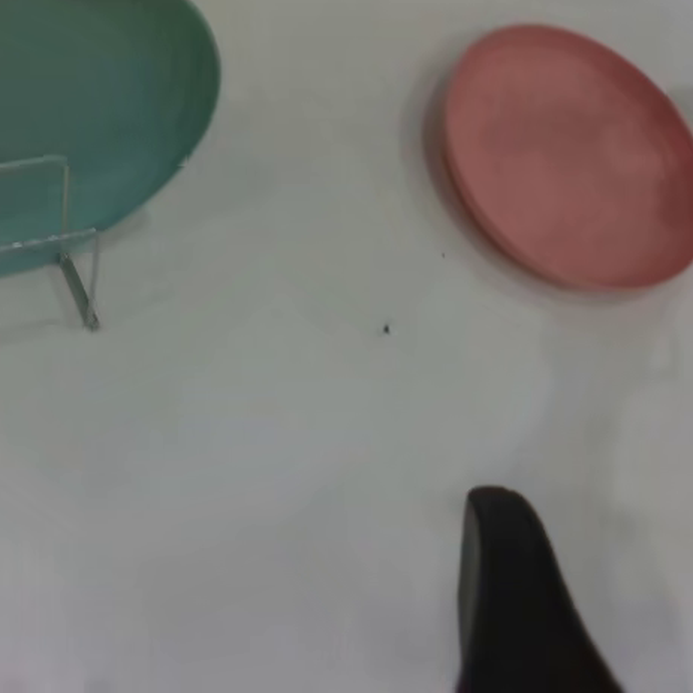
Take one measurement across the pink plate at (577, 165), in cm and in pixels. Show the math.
Real span ≈ 15.5 cm
Edges: (465, 53), (682, 270)
Span in pixels = √((682 − 465)² + (270 − 53)²) = 307 px
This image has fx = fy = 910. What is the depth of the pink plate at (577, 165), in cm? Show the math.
Distance from the camera = focal length × real span ÷ span in pixels = 910 × 15.5 ÷ 307 = 45.9 cm
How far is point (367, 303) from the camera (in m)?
0.412
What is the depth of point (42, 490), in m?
0.337
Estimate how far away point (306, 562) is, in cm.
35.4
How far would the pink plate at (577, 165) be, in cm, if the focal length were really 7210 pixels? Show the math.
Distance from the camera = focal length × real span ÷ span in pixels = 7210 × 15.5 ÷ 307 = 364.0 cm
